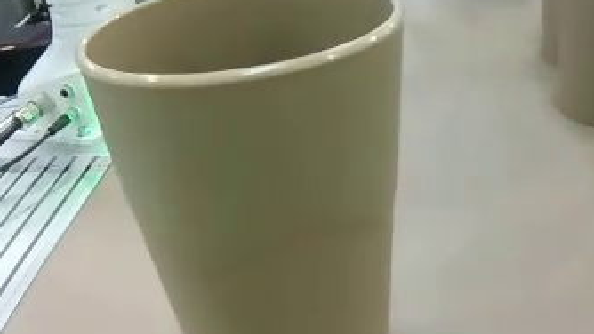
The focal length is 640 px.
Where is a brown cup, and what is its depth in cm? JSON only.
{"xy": [249, 95], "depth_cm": 13.3}
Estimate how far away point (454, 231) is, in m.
0.349
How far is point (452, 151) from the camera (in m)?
0.424
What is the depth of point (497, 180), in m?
0.390
